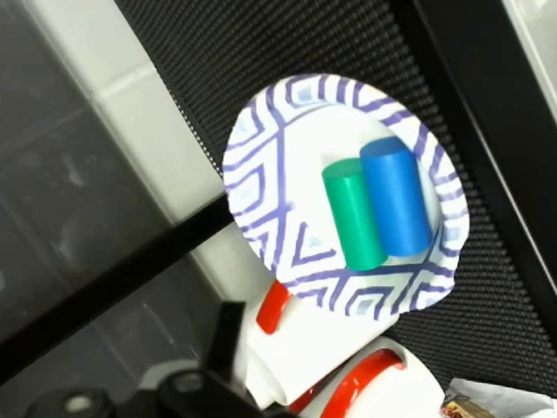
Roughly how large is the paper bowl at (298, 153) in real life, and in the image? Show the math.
True size ≈ 14.5 cm
Edges: (265, 88), (429, 306)
Size in the image = √((429 − 265)² + (306 − 88)²) = 273 px
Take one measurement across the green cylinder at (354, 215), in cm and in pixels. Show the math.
True size ≈ 6.4 cm
Edges: (339, 160), (369, 270)
Size in the image = √((369 − 339)² + (270 − 160)²) = 114 px
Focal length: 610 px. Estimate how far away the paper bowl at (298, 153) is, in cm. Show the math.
Distance from the camera = focal length × true size / size in the image = 610 × 14.5 / 273 = 32.4 cm
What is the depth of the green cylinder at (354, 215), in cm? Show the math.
Distance from the camera = focal length × true size / size in the image = 610 × 6.4 / 114 = 34.2 cm
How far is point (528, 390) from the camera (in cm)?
38.3
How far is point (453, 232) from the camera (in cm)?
30.2
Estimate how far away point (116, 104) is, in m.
0.530
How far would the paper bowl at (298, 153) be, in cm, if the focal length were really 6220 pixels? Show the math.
Distance from the camera = focal length × true size / size in the image = 6220 × 14.5 / 273 = 330.4 cm
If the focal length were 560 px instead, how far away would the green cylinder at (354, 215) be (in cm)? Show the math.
Distance from the camera = focal length × true size / size in the image = 560 × 6.4 / 114 = 31.4 cm
